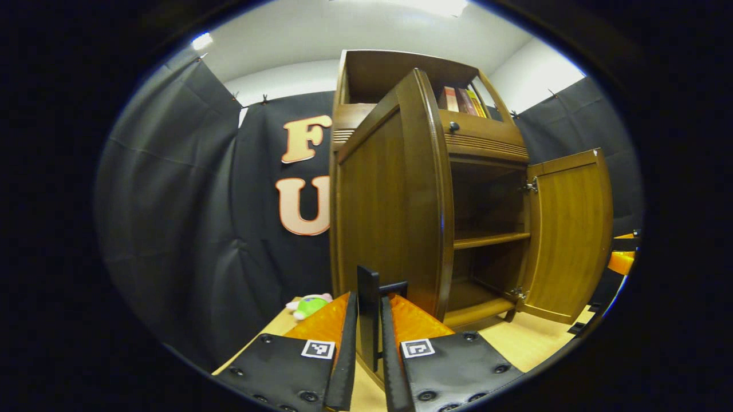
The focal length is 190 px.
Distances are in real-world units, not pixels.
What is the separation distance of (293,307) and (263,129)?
108.5 centimetres

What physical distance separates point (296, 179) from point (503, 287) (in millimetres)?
1050

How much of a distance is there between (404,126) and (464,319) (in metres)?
0.60

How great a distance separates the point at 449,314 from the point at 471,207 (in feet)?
1.73

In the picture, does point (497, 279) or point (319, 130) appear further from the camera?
point (319, 130)

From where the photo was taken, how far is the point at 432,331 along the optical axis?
71 millimetres

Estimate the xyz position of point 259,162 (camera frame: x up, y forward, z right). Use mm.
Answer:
(293, 859, -581)

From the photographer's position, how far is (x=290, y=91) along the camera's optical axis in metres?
1.14

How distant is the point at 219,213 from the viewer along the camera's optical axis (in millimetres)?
670

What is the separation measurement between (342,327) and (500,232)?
2.114ft

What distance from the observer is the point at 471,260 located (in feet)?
2.37

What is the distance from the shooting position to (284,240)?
880mm

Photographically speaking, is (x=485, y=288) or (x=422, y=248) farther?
(x=485, y=288)

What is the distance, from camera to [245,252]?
30.46 inches

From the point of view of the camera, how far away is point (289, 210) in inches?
33.83

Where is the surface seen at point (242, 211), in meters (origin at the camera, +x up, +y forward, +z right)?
(-0.013, 0.790, -0.631)

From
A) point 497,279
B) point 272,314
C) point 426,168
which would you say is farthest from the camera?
point 272,314

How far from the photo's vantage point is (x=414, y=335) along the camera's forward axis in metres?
0.07

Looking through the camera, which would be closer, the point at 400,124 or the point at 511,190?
the point at 400,124

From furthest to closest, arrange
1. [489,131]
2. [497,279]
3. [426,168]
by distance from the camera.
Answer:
[497,279] > [489,131] > [426,168]

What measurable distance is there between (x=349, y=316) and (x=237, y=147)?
110.2 cm

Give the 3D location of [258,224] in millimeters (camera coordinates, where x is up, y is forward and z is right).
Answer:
(-90, 855, -568)

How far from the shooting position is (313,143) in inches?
34.01
